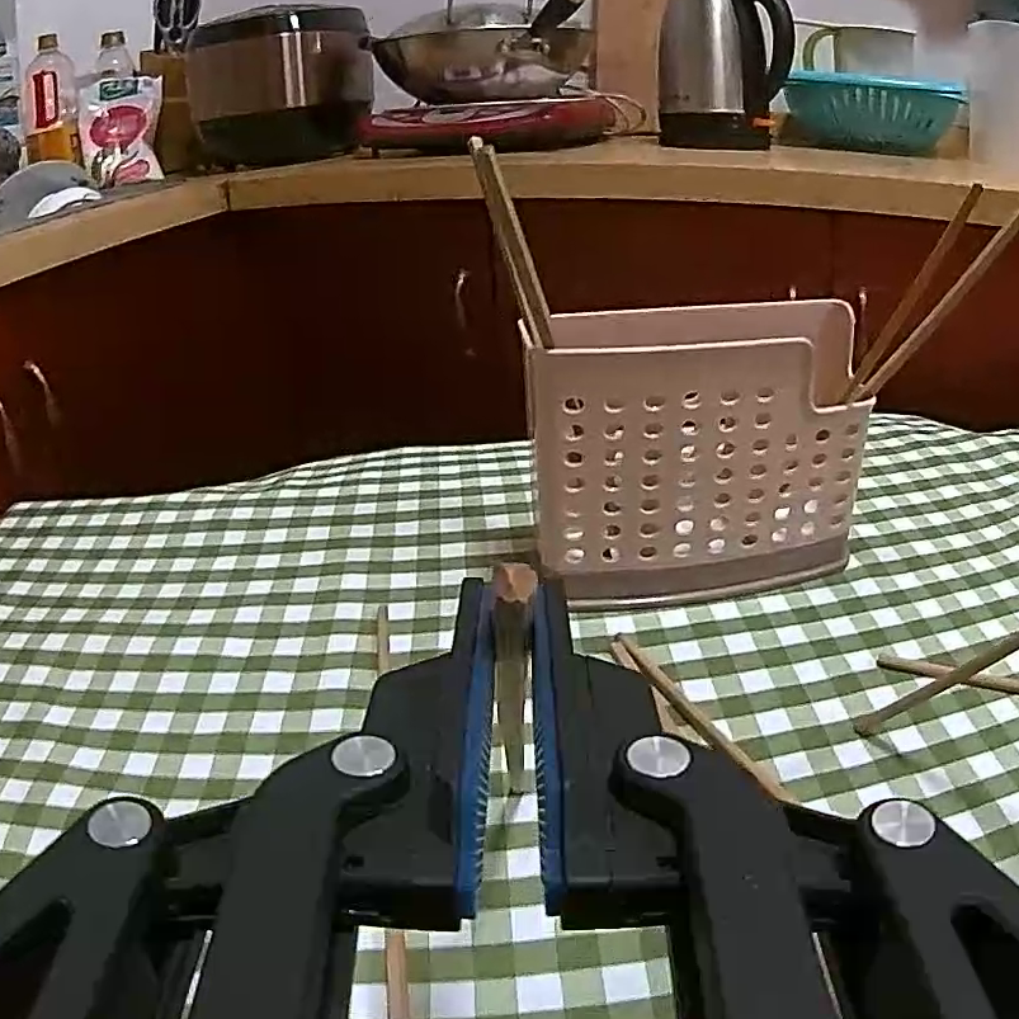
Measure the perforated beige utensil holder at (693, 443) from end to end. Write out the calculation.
Real span ≈ 15.5 cm
Opposite edges: (694, 307), (710, 595)
Span in the image = √((710 - 694)² + (595 - 307)²) = 288 px
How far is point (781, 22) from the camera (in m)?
0.808
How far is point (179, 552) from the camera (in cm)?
47.4
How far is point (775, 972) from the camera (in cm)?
4.5
